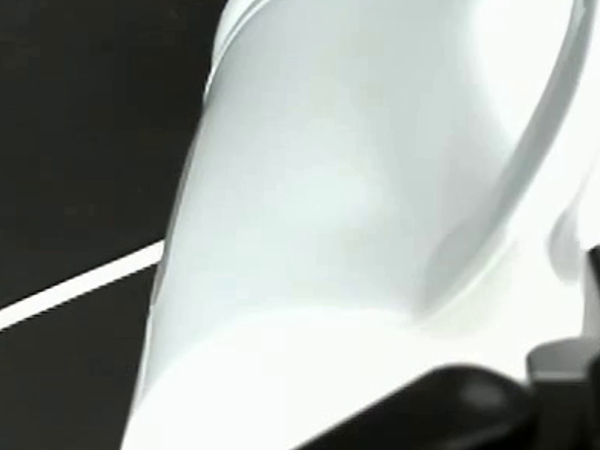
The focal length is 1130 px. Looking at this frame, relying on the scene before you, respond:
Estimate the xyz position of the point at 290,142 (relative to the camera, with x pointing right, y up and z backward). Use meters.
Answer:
(-0.002, 0.019, -0.255)

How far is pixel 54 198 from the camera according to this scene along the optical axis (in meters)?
0.431

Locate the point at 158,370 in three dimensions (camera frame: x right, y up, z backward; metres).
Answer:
(-0.028, -0.029, -0.232)

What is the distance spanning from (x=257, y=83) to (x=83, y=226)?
0.554ft

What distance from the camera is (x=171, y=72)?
15.33 inches

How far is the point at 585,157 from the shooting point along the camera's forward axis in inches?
7.72

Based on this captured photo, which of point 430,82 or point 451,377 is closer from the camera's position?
point 451,377

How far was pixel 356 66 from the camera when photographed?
0.885 feet

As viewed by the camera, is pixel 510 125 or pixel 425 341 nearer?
pixel 425 341

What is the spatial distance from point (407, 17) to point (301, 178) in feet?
0.204

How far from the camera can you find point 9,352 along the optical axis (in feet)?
1.598

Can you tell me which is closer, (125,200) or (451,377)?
(451,377)

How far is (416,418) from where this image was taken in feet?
0.379

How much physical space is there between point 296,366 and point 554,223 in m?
0.055

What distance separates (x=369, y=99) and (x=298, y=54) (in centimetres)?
3.7

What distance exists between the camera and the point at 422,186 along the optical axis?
0.228m

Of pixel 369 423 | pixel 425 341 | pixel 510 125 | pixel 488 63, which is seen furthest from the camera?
pixel 488 63

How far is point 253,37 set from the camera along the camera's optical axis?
1.040 feet

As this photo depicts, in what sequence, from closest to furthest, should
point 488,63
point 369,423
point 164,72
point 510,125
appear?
point 369,423 < point 510,125 < point 488,63 < point 164,72

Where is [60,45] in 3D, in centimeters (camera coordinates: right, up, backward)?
(-7.8, 6.0, -38.6)

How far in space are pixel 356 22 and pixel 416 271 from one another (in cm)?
9.7

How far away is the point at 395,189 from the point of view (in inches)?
9.05

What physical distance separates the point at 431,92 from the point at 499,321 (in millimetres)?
69
